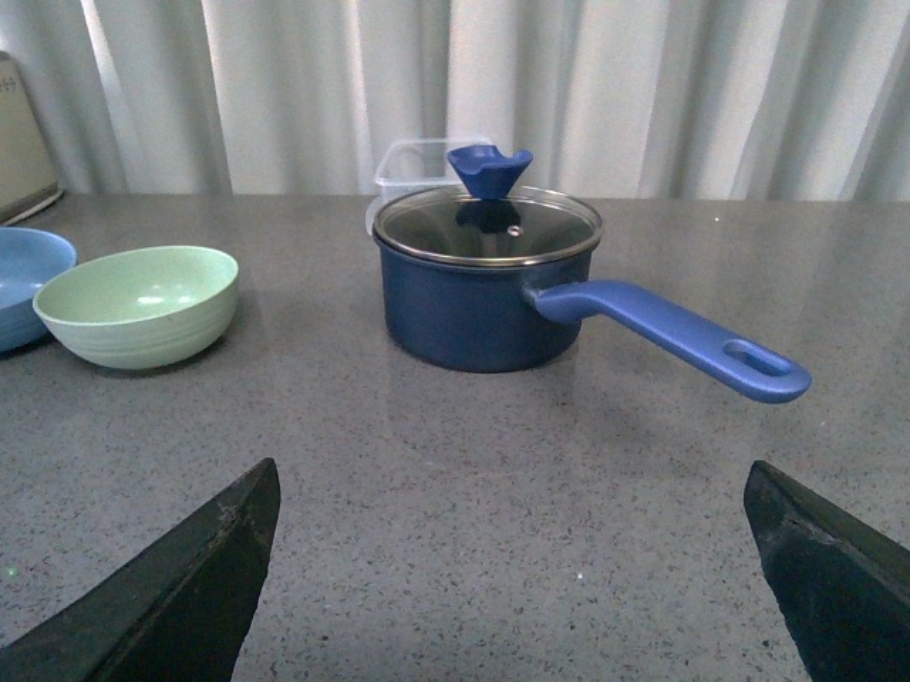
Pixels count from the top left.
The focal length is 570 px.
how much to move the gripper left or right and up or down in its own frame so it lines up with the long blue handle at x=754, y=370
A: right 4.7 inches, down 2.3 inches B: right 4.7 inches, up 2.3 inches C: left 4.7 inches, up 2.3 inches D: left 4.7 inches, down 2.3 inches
A: right 4.7 inches, down 2.3 inches
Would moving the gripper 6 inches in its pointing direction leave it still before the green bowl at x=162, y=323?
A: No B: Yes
B: Yes
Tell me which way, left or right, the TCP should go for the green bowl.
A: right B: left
B: left
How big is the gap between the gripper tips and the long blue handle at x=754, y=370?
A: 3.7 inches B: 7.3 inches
B: 7.3 inches
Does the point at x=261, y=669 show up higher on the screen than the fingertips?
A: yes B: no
B: no
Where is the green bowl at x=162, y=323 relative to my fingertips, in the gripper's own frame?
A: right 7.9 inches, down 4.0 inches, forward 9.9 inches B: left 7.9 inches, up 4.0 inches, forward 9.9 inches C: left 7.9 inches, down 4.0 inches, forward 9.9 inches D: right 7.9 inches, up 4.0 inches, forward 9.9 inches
C: left 7.9 inches, down 4.0 inches, forward 9.9 inches
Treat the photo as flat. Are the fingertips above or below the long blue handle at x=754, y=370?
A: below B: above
A: below
